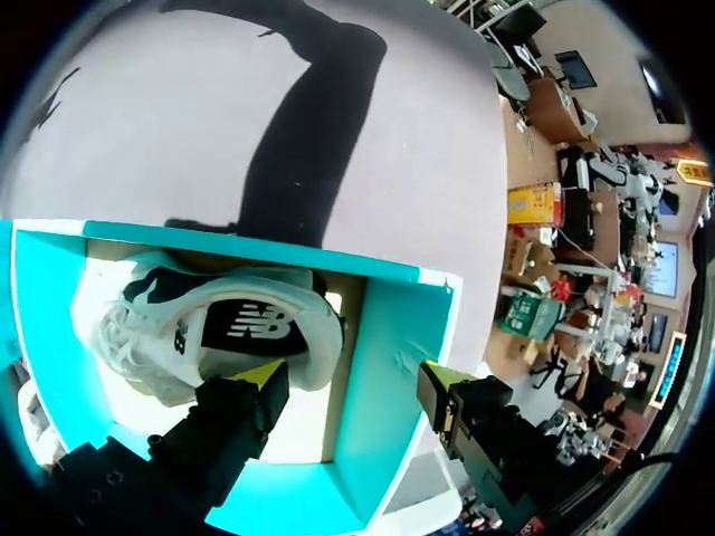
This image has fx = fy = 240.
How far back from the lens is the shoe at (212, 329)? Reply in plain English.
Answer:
Looks like 16.8 cm.
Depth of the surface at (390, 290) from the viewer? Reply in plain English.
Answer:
Its depth is about 20.2 cm.
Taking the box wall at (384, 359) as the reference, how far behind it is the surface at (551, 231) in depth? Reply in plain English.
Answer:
by 97.4 cm
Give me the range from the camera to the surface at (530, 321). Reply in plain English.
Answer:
110.9 cm or so.
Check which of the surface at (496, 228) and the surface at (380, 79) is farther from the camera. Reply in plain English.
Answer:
Looks like the surface at (496, 228).
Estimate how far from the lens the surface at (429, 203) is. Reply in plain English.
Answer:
Close to 27.5 cm.
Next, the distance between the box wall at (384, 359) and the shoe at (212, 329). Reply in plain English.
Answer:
The distance is about 14.9 cm.
